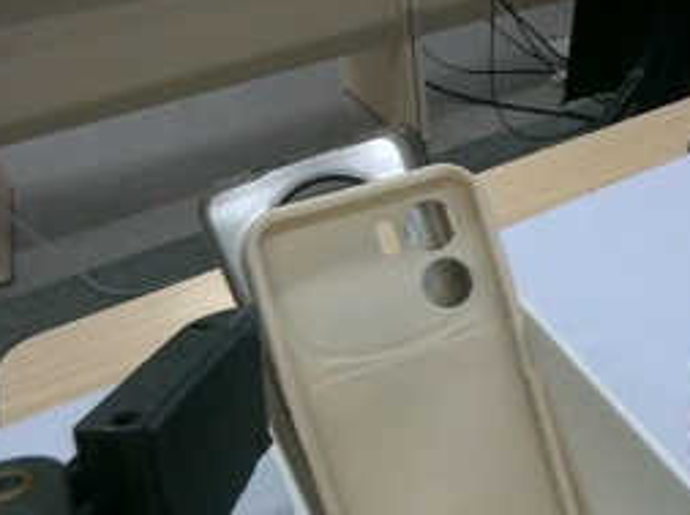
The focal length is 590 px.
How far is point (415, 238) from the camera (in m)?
0.204
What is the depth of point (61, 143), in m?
2.124
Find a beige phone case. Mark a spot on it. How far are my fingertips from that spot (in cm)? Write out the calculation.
Where the fingertips would meet: pixel (486, 337), depth ≈ 11.4 cm
Beige phone case: pixel (391, 309), depth ≈ 20.3 cm
Ahead = object depth − fingertip depth = 20.3 − 11.4 = 8.9 cm
Right of the fingertips ≈ -2.5 cm
Down from the fingertips ≈ -0.4 cm
Total distance = √(ahead² + right² + down²) = √(8.9² + (-2.5)² + (-0.4)²) = 9.3 cm
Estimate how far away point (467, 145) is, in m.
1.829
